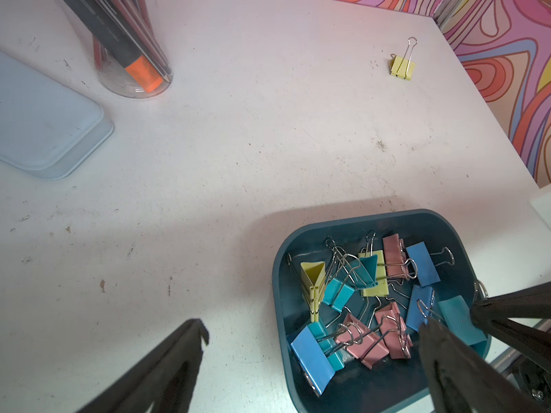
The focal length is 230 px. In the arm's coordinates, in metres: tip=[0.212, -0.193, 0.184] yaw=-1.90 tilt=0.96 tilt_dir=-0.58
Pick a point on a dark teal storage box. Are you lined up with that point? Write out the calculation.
Dark teal storage box: at (362, 390)
Where the gripper would land if lowered straight down: (256, 326)
Gap right in the picture ~ 0.104 m
Gap up in the picture ~ -0.054 m
Picture right, in the arm's axes = (cos(yaw), sin(yaw)) = (cos(-1.90), sin(-1.90)) = (-0.323, -0.946)
Picture up, in the arm's axes = (-sin(yaw), cos(yaw)) = (0.946, -0.323)
Move = gap right * picture right + gap up * picture up = 0.104 * (-0.323, -0.946) + (-0.054) * (0.946, -0.323) = (-0.085, -0.081) m
Target = tip + move = (0.212, -0.193) + (-0.085, -0.081) = (0.127, -0.274) m
Distance to move = sqrt((-0.085)**2 + (-0.081)**2) = 0.117 m
Lined up (within 0.02 m)? 0.117 >= 0.02, so no
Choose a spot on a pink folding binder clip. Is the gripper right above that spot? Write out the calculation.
Pink folding binder clip: at (387, 316)
Where the gripper would land if lowered straight down: (256, 326)
Gap right in the picture ~ 0.138 m
Gap up in the picture ~ 0.008 m
Picture right, in the arm's axes = (cos(yaw), sin(yaw)) = (cos(-1.90), sin(-1.90)) = (-0.323, -0.946)
Picture up, in the arm's axes = (-sin(yaw), cos(yaw)) = (0.946, -0.323)
Move = gap right * picture right + gap up * picture up = 0.138 * (-0.323, -0.946) + 0.008 * (0.946, -0.323) = (-0.037, -0.133) m
Target = tip + move = (0.212, -0.193) + (-0.037, -0.133) = (0.175, -0.326) m
Distance to move = sqrt((-0.037)**2 + (-0.133)**2) = 0.138 m
Lined up (within 0.02 m)? 0.138 >= 0.02, so no
